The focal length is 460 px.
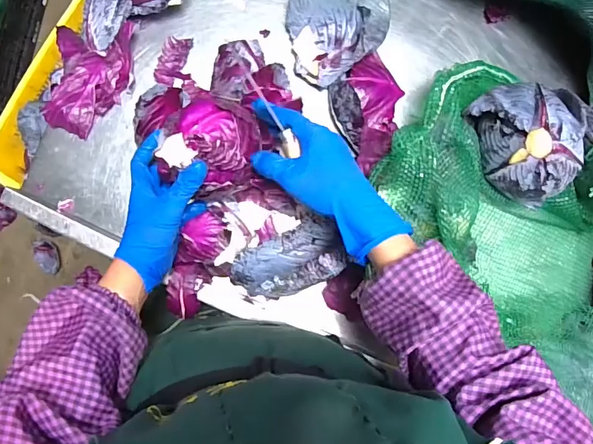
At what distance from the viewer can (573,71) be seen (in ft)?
1.95

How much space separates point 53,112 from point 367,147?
38.9 centimetres

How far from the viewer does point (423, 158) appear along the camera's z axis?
462mm

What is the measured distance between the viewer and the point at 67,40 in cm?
51.7

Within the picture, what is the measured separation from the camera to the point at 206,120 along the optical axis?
1.414ft

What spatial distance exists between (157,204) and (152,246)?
4.1 cm

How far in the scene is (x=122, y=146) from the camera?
0.53m

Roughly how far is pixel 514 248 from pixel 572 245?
0.340 feet

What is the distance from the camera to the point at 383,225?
40.0 cm

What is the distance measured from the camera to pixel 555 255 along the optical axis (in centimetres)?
56.1

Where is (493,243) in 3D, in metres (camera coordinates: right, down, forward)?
(0.254, 0.023, 0.550)

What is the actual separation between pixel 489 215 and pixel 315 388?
0.40 metres

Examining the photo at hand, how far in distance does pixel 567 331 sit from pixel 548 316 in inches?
1.25

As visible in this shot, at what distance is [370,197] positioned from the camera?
0.41 m

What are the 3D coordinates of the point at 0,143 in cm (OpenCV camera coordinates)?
(-75.6, -22.0, 99.3)

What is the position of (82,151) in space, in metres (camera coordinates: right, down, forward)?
(-0.266, -0.093, 0.528)

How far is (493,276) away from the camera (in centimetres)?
54.2
